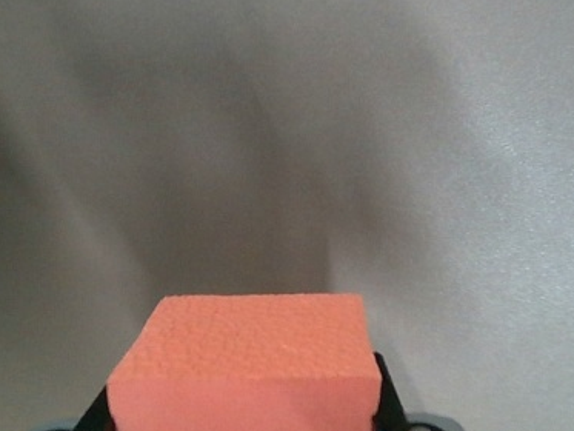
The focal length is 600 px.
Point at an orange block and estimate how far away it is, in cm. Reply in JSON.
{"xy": [243, 397], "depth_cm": 12.4}
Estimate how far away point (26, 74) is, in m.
0.227
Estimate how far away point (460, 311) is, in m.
0.207
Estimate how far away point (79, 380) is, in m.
0.234
